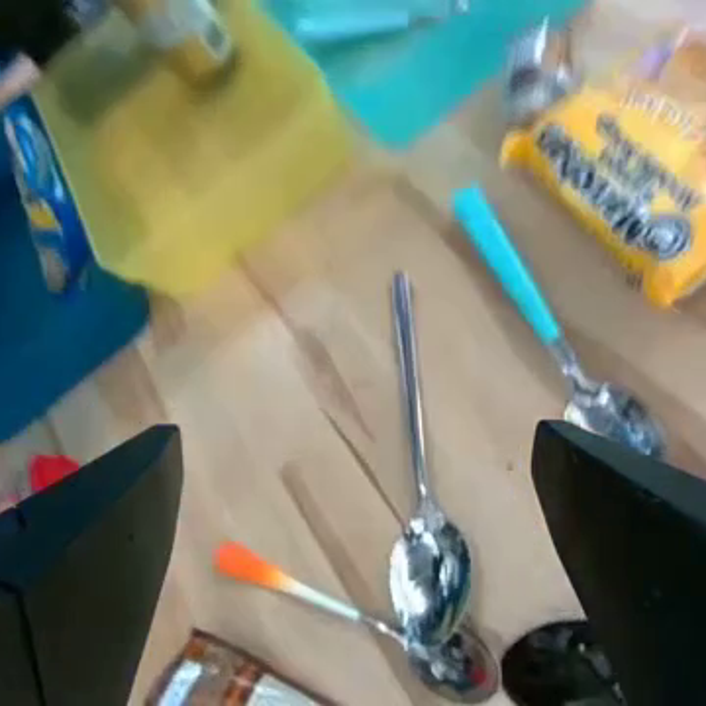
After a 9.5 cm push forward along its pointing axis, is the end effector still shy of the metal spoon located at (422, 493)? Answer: yes
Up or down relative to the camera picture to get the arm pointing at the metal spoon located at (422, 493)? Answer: down
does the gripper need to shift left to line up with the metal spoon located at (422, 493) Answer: no
